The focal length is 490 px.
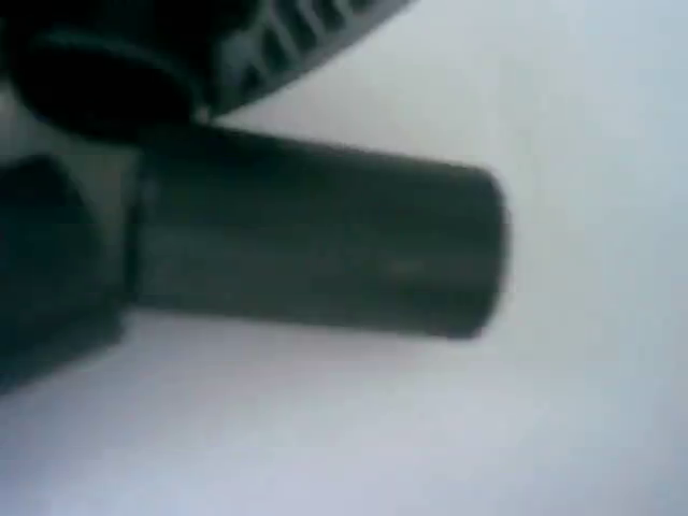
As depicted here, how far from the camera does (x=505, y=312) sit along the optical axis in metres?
0.14

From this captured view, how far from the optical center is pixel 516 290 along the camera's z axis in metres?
0.13

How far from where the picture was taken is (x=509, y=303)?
136 mm

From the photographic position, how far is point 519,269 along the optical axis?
13.1cm

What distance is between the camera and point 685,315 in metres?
0.13

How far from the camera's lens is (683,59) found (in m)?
0.11

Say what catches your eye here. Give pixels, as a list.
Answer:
- dark sleeve (323, 247)

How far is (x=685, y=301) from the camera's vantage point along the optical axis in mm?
129
